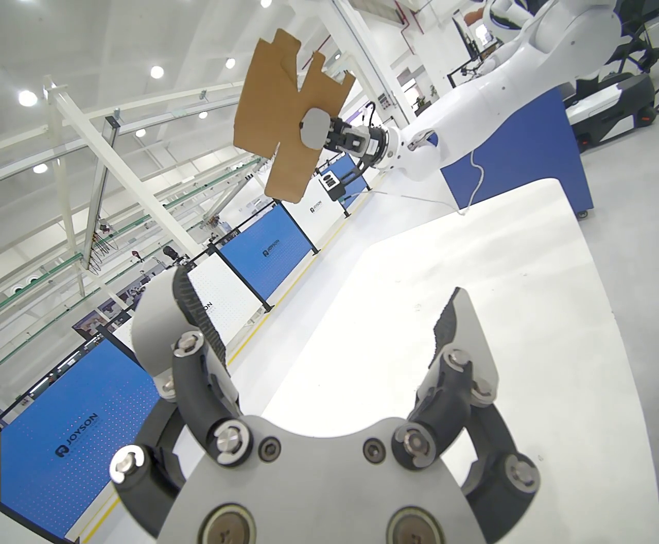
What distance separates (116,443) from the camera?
2.11m

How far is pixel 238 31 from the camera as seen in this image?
413.8 cm

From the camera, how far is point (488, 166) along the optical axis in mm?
1327

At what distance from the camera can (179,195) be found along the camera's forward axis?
207.95 inches

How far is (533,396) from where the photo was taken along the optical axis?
0.877ft

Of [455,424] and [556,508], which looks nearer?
[455,424]

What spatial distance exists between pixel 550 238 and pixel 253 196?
606.6 cm

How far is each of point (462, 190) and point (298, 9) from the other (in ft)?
19.90

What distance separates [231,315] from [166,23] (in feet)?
13.76

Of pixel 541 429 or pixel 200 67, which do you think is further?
pixel 200 67

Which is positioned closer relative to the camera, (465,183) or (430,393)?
(430,393)

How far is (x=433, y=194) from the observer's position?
303.6cm

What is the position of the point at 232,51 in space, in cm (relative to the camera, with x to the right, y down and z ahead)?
(-167.0, -428.4, 441.3)

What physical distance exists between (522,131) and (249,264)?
311.8 cm

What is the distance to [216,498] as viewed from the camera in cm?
4.8

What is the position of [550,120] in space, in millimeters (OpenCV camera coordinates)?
(1076, -740, 1057)

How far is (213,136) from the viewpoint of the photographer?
5.58 metres

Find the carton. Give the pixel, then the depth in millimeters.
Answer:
[287, 113], 382 millimeters
